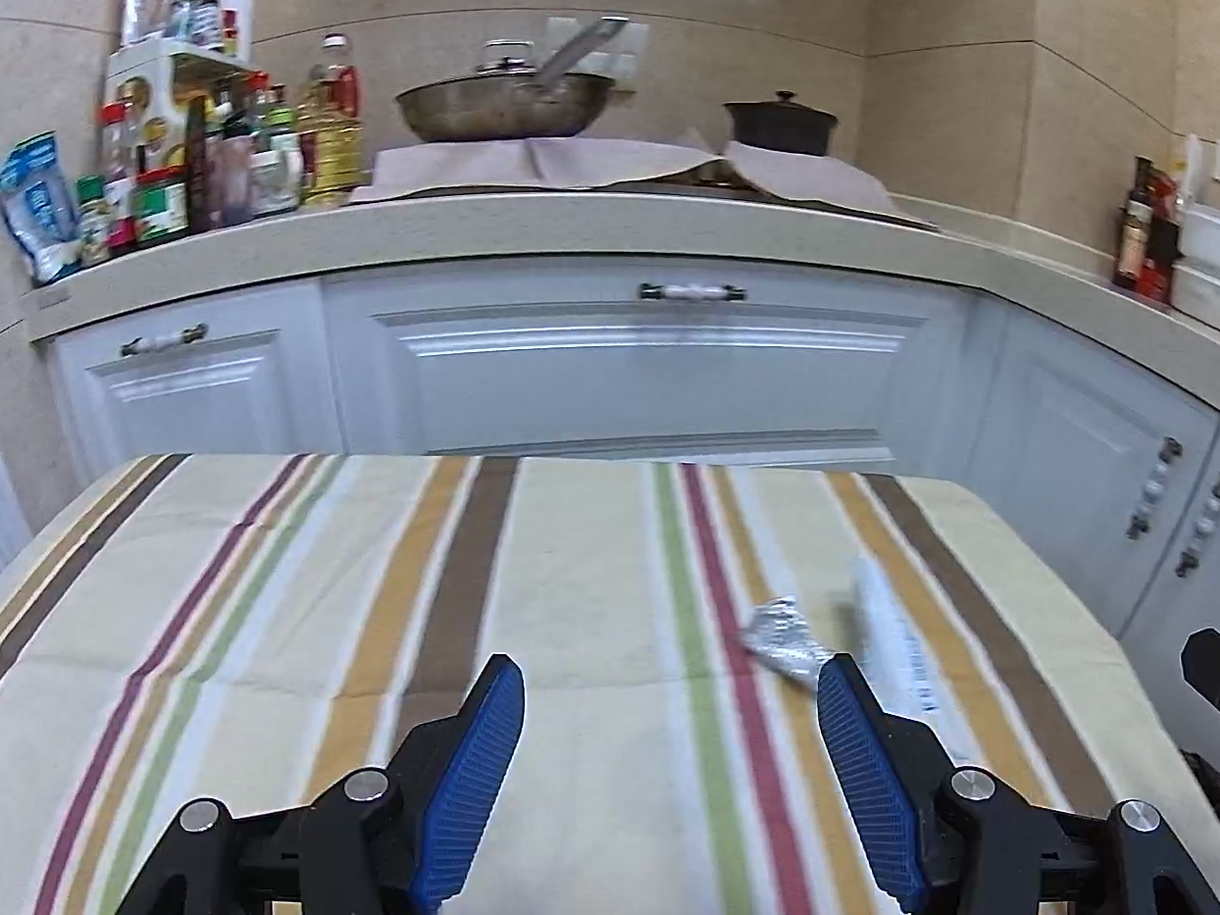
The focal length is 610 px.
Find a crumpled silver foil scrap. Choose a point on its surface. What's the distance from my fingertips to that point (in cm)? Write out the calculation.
Where the fingertips would meet: pixel (672, 675), depth ≈ 13.1 cm
Crumpled silver foil scrap: pixel (782, 644), depth ≈ 26.9 cm
Ahead = object depth - fingertip depth = 26.9 - 13.1 = 13.8 cm
Right of the fingertips ≈ 4.9 cm
Down from the fingertips ≈ 2.3 cm
Distance = √(ahead² + right² + down²) = √(13.8² + 4.9² + 2.3²) = 14.8 cm
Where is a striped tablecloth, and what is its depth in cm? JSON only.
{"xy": [377, 630], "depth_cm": 27.1}
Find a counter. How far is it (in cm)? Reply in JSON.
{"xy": [573, 218], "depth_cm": 53.4}
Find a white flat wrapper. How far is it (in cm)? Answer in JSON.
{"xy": [887, 639], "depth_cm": 24.8}
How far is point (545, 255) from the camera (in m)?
0.560
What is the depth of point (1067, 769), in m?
0.221
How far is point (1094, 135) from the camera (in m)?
0.673
